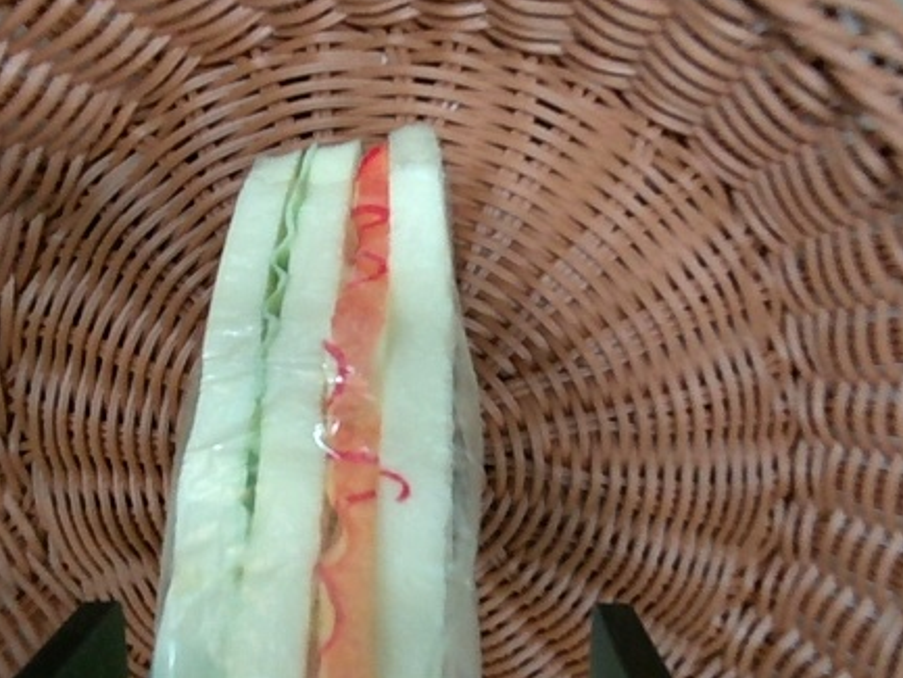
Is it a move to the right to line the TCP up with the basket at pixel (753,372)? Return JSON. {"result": true}
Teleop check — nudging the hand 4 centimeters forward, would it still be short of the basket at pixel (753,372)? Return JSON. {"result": true}
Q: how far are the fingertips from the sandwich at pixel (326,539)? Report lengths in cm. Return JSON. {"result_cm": 3.6}
